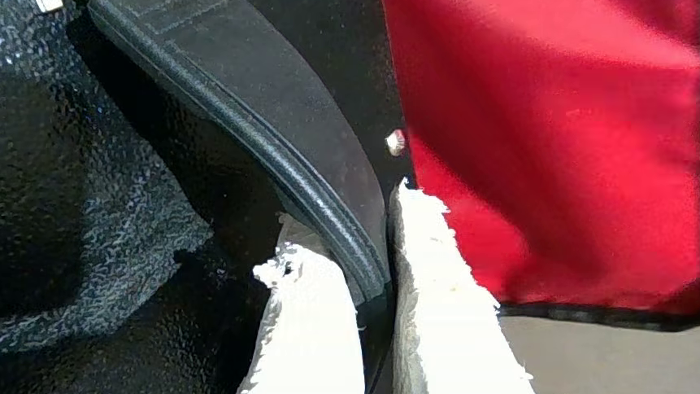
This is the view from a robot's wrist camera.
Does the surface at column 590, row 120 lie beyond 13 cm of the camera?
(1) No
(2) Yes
2
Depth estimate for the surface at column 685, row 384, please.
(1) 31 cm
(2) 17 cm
1
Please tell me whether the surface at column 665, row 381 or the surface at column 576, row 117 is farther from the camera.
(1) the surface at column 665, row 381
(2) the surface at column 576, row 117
1
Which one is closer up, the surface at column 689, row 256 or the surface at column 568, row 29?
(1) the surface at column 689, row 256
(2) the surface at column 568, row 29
2
